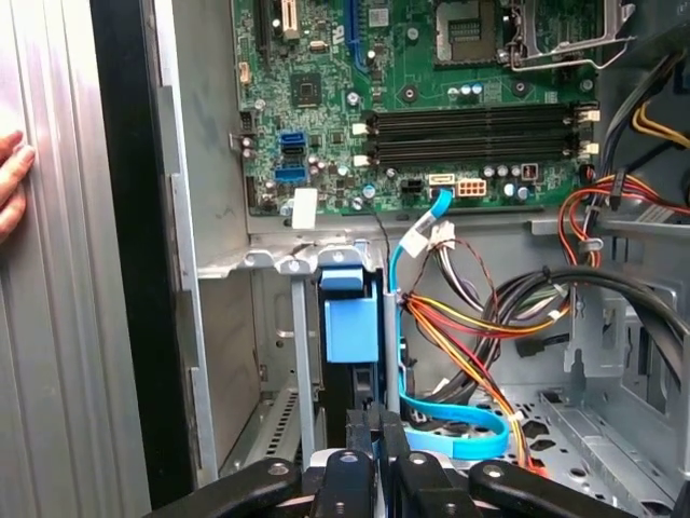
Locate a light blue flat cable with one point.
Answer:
[466, 447]

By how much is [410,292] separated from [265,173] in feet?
0.44

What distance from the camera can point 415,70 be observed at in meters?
0.29

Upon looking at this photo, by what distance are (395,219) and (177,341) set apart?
0.639 ft

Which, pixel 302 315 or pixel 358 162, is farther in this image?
pixel 358 162

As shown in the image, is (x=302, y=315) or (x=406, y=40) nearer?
(x=302, y=315)

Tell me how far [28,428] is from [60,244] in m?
0.17

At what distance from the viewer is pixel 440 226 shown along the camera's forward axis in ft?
1.02

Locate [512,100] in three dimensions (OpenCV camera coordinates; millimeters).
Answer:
(116, -113, 293)

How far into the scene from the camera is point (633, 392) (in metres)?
0.26

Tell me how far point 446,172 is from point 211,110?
161mm

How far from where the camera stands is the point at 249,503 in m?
0.09

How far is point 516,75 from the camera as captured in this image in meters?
0.29

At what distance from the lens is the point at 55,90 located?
0.33 meters

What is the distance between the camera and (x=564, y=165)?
297mm

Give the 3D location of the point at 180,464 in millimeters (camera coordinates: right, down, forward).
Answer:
(-66, 81, 170)

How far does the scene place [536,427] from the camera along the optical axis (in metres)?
0.29

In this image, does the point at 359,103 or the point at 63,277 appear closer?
the point at 359,103

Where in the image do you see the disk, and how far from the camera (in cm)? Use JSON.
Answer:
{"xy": [353, 316], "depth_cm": 17.5}
